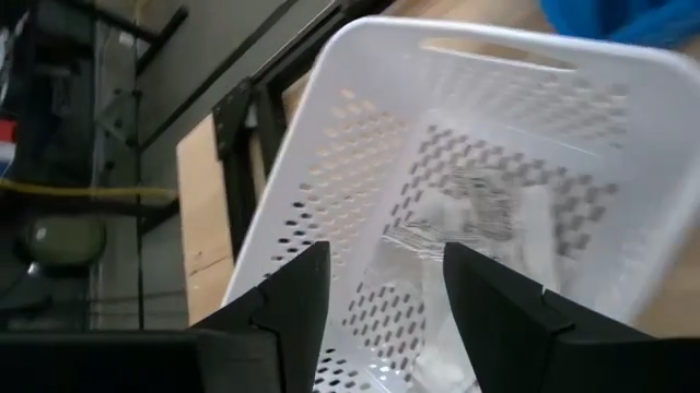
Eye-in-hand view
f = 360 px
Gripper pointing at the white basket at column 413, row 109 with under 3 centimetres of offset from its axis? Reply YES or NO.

NO.

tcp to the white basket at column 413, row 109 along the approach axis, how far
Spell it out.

Thirteen centimetres.

